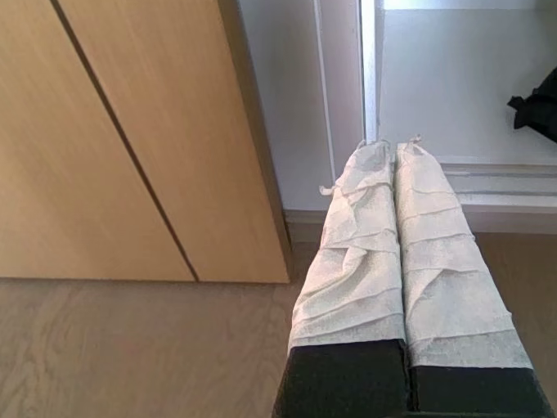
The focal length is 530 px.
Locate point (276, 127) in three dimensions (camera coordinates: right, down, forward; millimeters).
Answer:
(-1, -118, 765)

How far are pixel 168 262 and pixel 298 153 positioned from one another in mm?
270

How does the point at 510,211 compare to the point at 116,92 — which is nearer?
the point at 116,92

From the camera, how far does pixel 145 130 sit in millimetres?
631

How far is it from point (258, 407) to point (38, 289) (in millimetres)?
459

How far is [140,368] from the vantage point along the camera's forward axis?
85.3 cm

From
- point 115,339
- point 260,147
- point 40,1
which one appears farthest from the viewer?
point 115,339

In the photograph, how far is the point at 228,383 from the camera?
812 mm

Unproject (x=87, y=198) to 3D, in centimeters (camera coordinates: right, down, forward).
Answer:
(-25.6, -1.6, 75.4)

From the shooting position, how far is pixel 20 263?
0.930 meters

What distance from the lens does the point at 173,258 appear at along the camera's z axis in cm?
85.5

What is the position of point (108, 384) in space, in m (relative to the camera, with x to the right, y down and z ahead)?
(-0.253, 0.263, 0.846)

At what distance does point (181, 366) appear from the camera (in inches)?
33.17

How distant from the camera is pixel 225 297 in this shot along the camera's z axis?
90.5cm

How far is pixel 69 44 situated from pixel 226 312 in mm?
492

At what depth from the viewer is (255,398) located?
31.12 inches

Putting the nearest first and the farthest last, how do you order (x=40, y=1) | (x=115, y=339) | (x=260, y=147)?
(x=40, y=1)
(x=260, y=147)
(x=115, y=339)

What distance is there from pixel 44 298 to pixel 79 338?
0.114 meters

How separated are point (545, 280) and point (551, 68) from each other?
472 mm

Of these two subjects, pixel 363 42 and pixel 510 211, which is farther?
pixel 510 211

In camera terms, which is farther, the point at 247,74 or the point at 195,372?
the point at 195,372

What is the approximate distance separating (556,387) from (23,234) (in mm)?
818

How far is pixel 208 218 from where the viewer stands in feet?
2.502
